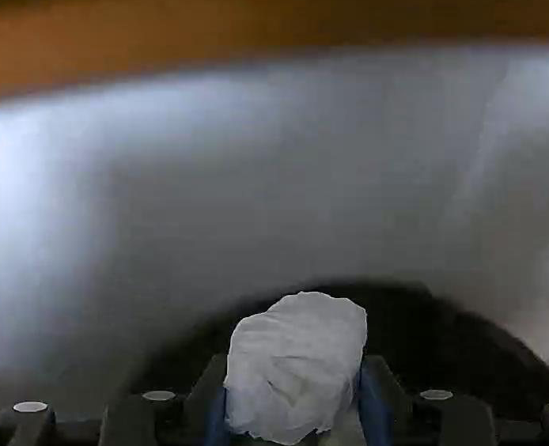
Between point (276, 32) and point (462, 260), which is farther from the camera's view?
point (462, 260)

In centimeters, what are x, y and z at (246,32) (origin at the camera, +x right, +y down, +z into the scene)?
(-0.9, -5.7, 17.1)

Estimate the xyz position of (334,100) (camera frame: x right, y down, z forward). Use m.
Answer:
(0.024, -0.050, 0.238)

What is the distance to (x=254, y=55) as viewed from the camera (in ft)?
0.593

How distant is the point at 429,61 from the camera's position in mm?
229

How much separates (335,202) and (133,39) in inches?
6.02

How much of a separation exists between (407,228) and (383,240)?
15 millimetres

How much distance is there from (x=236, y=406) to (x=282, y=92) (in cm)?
13.8

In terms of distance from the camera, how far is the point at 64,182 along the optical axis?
0.239m

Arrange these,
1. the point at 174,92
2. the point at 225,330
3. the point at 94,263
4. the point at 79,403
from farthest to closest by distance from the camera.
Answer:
the point at 79,403 > the point at 225,330 > the point at 94,263 > the point at 174,92

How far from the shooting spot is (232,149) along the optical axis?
24.8 cm

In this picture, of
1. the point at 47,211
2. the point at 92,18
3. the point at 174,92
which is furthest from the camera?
the point at 47,211

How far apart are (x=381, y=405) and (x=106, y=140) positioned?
0.162 meters

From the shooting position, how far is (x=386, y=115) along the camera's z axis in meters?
0.250

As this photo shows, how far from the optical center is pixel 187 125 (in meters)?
0.230

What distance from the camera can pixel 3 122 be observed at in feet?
0.674

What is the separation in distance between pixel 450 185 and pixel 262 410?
210 mm

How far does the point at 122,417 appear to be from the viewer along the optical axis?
0.301 ft

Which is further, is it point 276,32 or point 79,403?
point 79,403

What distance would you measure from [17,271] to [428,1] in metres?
0.227

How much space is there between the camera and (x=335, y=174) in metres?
0.275

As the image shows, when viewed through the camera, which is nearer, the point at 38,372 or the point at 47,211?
the point at 47,211

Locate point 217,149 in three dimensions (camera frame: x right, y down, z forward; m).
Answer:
(-0.024, -0.031, 0.246)
